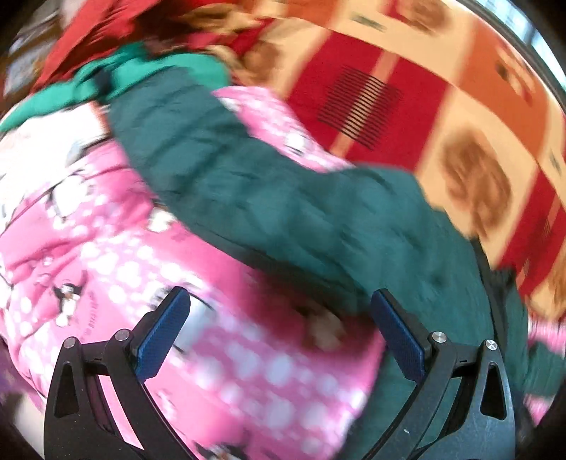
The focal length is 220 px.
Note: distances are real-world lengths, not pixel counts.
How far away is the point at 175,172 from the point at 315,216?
4.97 inches

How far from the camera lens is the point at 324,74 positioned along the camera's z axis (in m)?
0.31

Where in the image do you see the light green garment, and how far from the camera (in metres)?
(141, 74), 0.185 metres

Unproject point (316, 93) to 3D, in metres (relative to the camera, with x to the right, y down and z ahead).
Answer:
(0.062, -0.242, 0.323)

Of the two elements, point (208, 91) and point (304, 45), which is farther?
point (304, 45)

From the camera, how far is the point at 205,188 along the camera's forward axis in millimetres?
180

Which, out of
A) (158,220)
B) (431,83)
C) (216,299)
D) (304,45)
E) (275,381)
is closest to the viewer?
(275,381)

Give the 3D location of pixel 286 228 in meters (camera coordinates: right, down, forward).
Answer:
(0.004, -0.003, 0.164)

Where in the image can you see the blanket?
(88, 230)

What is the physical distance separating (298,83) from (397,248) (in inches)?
13.11

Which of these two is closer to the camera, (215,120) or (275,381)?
(275,381)

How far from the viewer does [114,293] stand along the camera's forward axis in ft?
0.43

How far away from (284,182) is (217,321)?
5.37 inches

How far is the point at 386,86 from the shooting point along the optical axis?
290 millimetres

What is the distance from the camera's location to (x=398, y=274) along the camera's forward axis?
14.5 centimetres

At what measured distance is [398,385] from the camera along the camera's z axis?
4.70 inches

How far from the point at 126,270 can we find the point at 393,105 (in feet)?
1.42

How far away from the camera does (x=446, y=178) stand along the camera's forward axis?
285 millimetres

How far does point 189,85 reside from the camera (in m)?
0.20
